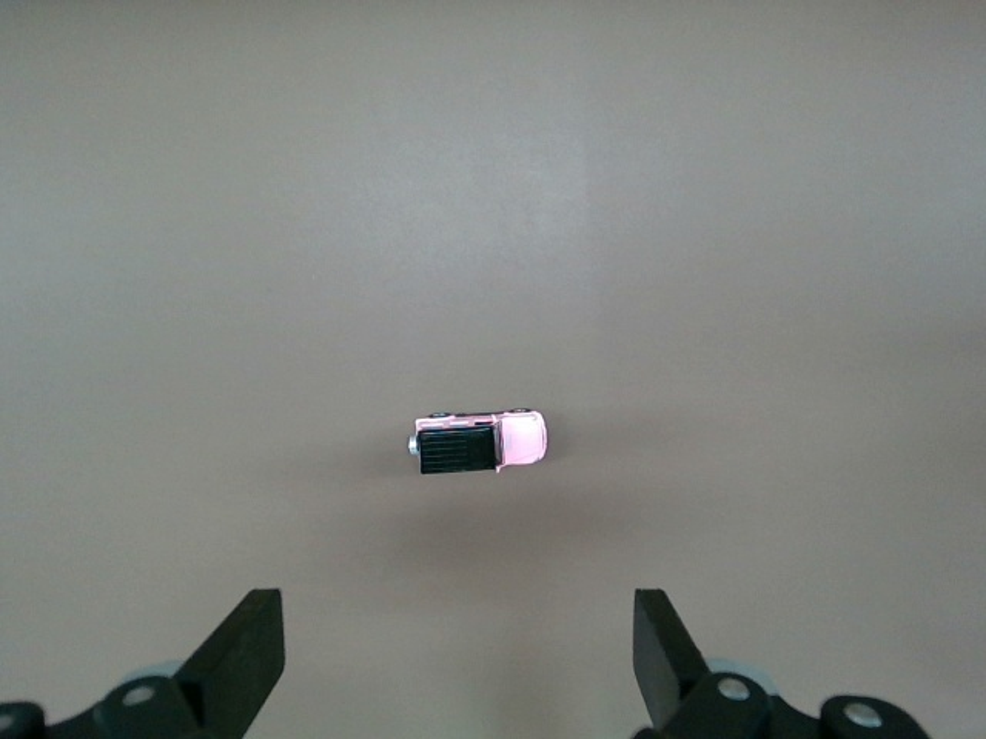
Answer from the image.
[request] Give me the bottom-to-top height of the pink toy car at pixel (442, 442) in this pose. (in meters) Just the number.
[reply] 0.043
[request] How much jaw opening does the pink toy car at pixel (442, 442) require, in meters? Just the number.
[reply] 0.054
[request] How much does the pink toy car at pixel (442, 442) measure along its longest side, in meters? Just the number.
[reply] 0.131
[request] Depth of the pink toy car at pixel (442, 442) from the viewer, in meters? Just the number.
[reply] 0.557
